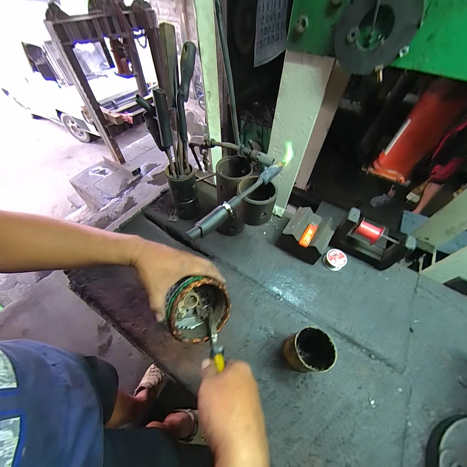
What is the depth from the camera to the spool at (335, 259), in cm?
58.0
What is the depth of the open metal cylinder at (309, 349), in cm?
41.5
